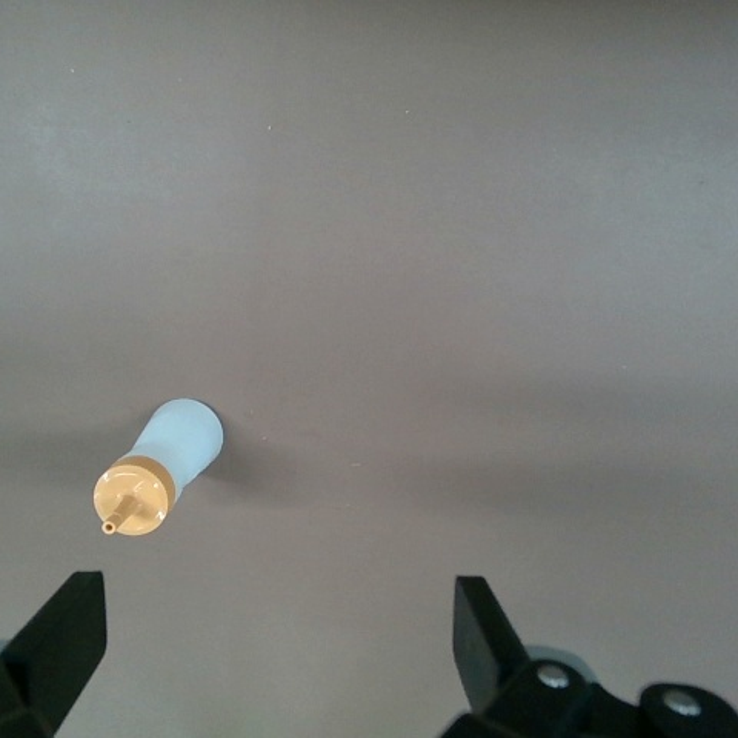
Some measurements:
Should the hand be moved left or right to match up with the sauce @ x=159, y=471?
Left.
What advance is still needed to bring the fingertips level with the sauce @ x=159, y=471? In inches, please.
10 inches.
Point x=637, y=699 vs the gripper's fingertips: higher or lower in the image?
Lower.
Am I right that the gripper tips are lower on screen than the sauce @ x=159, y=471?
Yes.
